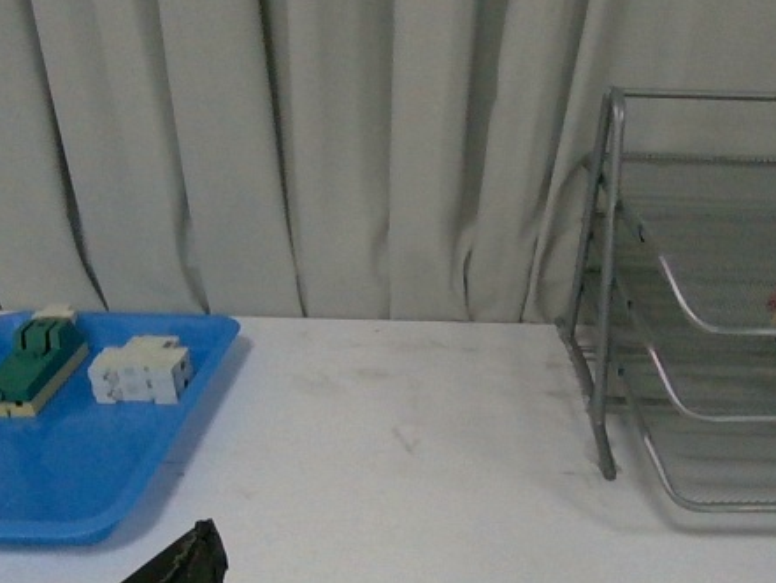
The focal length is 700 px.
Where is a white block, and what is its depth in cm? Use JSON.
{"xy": [141, 374], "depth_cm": 59.3}
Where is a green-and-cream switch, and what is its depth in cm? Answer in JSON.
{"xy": [27, 364], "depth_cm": 60.8}
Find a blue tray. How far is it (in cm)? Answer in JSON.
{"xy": [32, 448], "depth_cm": 55.5}
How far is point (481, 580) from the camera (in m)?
0.448
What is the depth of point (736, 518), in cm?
50.3
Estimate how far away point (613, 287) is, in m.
0.570
